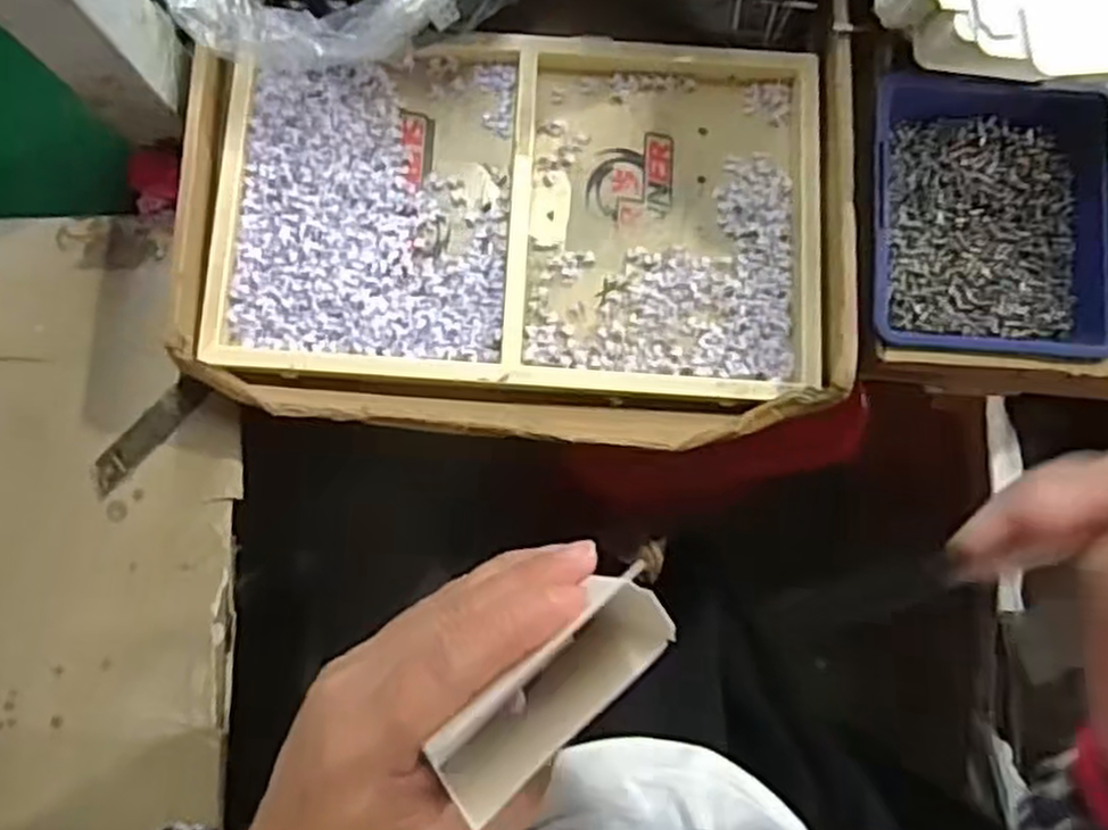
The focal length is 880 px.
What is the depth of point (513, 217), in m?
0.447
